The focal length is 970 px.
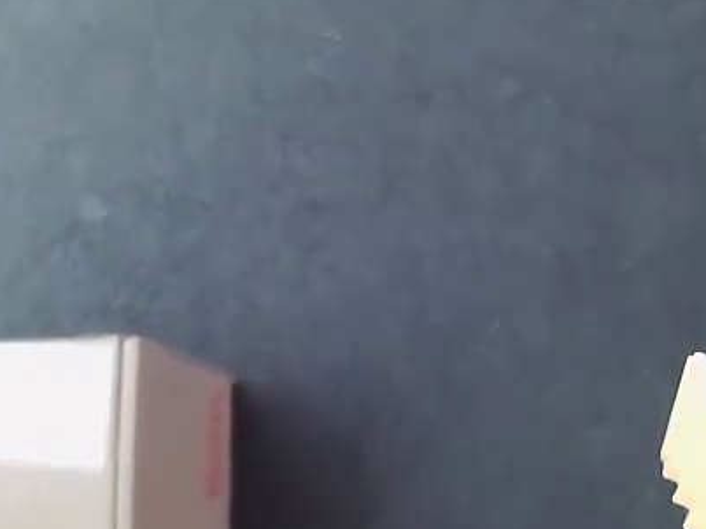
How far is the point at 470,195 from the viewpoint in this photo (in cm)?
41.3

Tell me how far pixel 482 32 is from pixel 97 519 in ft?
0.898

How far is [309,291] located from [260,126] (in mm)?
87

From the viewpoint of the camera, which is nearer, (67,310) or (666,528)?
(666,528)

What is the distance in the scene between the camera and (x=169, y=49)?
48.4cm

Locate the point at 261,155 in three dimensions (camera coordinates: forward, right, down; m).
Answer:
(0.449, -0.042, -0.051)

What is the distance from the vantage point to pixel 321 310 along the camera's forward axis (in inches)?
16.41

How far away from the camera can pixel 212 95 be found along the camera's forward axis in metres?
0.467

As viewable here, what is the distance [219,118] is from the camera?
1.515 ft

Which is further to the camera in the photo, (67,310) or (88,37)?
(88,37)

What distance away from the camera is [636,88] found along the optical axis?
405 mm

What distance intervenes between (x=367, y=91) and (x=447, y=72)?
0.039 meters

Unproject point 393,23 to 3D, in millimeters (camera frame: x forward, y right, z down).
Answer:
(450, 20, -115)

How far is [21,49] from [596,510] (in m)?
0.394

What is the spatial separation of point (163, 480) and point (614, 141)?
233 millimetres

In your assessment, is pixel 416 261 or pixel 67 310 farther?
pixel 67 310

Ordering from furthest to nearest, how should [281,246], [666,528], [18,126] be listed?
1. [18,126]
2. [281,246]
3. [666,528]

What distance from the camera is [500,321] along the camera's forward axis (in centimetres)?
39.3

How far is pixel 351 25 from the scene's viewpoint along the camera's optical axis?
0.457 metres

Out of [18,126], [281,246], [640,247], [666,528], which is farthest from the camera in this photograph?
[18,126]

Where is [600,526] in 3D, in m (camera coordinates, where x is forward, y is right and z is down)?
(0.356, 0.098, 0.103)

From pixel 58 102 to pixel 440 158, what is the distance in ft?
0.701

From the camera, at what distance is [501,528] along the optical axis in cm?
36.7
